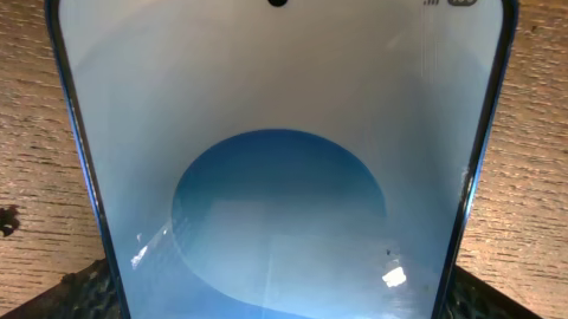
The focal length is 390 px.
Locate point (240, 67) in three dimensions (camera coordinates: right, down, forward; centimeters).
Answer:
(-0.7, -1.5, 6.3)

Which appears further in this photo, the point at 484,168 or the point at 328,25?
the point at 484,168

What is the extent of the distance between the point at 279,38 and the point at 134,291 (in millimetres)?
62

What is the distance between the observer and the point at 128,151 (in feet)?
0.228

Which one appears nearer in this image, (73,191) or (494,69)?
(494,69)

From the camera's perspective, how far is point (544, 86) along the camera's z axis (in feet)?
0.249

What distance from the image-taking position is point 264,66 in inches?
2.48

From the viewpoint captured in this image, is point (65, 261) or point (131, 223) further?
point (65, 261)

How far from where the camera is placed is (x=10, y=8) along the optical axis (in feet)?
0.231

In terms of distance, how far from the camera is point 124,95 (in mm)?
65

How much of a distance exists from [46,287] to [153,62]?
7.5 cm

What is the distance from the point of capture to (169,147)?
0.069 meters

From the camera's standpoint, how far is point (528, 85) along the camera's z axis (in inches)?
2.99

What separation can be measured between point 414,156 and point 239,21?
3.9 centimetres

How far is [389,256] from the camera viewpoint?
81mm

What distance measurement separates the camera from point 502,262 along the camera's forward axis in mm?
96

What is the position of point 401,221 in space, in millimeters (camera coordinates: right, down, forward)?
(23, 12, 77)

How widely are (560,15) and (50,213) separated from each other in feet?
0.380

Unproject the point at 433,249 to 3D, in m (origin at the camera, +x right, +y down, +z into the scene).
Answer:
(0.031, 0.019, 0.080)

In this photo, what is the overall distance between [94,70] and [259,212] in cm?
3.9
